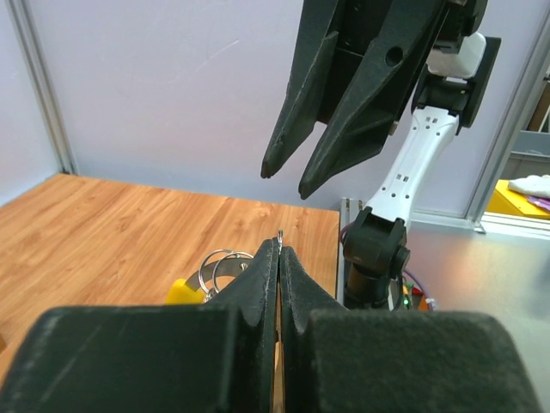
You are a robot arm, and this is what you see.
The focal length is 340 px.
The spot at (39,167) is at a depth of 81.2 cm.
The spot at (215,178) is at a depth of 84.0 cm.
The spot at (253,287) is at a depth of 9.2 cm.
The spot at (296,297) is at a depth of 8.5 cm.
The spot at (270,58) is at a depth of 67.5 cm.
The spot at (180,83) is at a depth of 73.1 cm.
